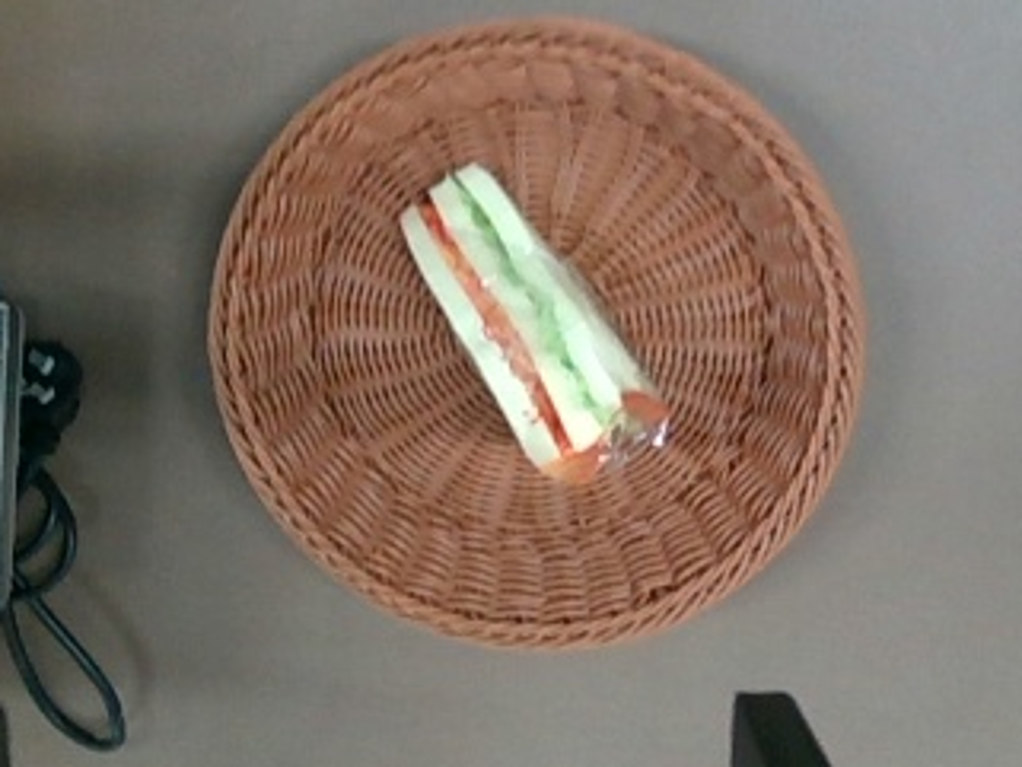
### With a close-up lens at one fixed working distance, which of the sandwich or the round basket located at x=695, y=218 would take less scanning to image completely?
the sandwich

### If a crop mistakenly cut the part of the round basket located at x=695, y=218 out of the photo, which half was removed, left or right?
right

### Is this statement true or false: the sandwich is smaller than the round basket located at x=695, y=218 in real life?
true

